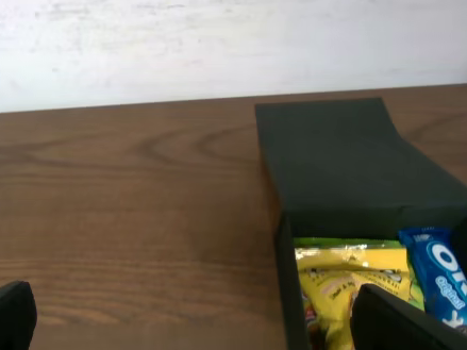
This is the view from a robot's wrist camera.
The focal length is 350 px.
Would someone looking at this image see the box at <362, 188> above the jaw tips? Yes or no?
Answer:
Yes.
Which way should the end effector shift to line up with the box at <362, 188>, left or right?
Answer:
The box at <362, 188>? right.
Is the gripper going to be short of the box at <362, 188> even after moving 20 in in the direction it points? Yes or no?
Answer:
No
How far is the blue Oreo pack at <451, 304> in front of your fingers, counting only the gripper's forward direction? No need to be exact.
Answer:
That'd be 7 in.
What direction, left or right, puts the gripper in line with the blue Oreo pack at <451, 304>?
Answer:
From what I can see, right.
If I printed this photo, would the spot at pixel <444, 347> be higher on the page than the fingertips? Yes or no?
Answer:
No.
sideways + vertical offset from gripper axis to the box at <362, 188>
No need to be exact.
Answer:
Move the gripper 7 in to the right and 4 in down.
